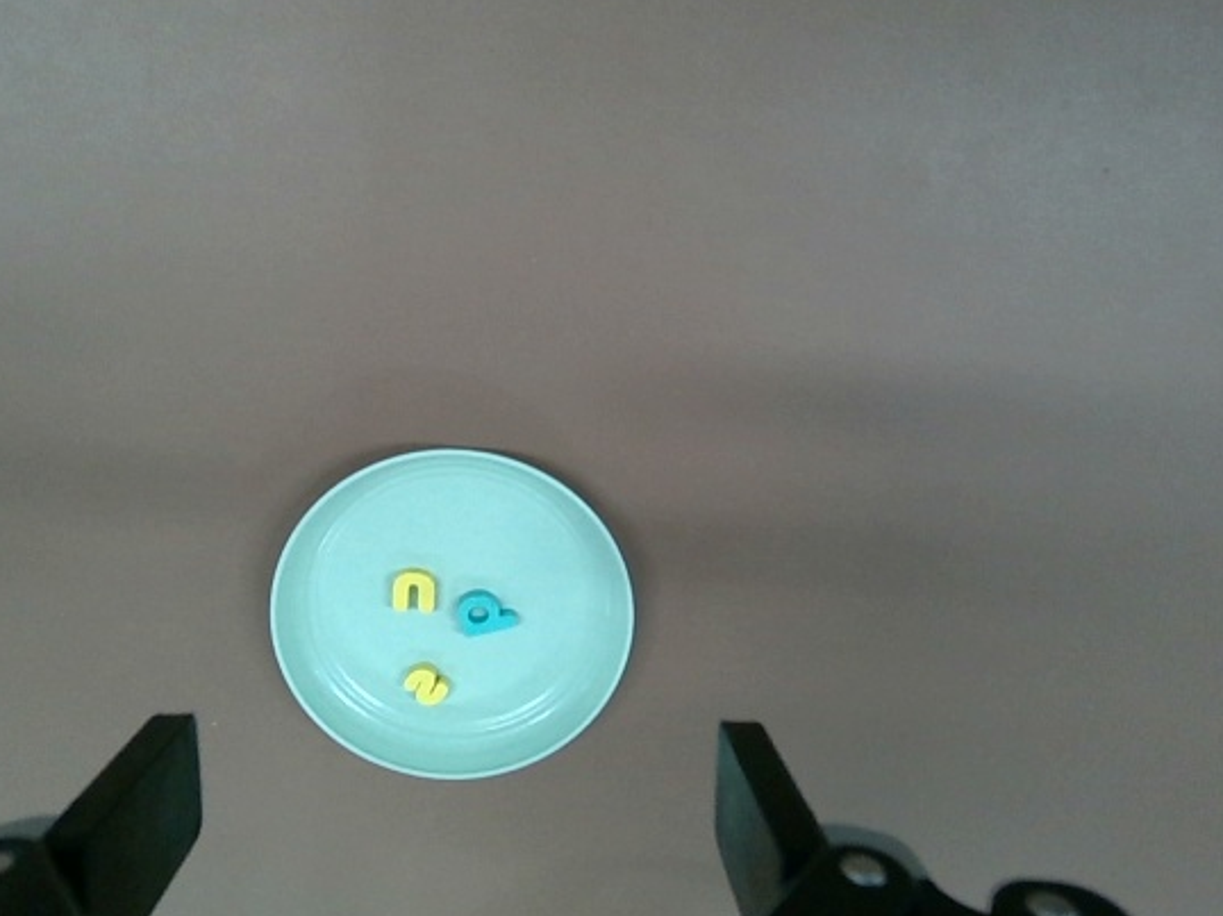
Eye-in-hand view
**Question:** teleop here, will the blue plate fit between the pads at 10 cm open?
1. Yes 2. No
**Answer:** 2

